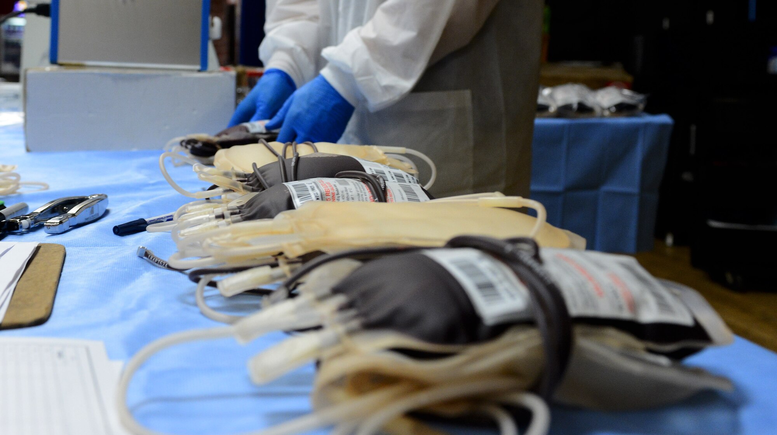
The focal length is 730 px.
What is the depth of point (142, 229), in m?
0.833
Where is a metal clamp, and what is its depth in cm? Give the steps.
Position in the image: (60, 214)
Edge pixels: (4, 227), (107, 203)
Apparent size = √((107 − 4)² + (227 − 203)²) = 106 px
True size ≈ 12.3 cm
Depth = focal length × true size ÷ apparent size = 730 × 12.3 ÷ 106 = 84.7 cm
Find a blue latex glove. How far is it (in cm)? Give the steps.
Position in the image: (312, 114)
Edge pixels: (267, 129), (347, 102)
Apparent size = √((347 − 267)² + (129 − 102)²) = 84 px
True size ≈ 13.1 cm
Depth = focal length × true size ÷ apparent size = 730 × 13.1 ÷ 84 = 113.8 cm
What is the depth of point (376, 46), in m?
1.078
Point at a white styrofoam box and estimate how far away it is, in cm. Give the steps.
Position in the image: (122, 106)
Edge pixels: (25, 111), (234, 100)
Apparent size = √((234 − 25)² + (111 − 100)²) = 209 px
True size ≈ 41.4 cm
Depth = focal length × true size ÷ apparent size = 730 × 41.4 ÷ 209 = 144.6 cm
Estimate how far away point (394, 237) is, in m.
0.583
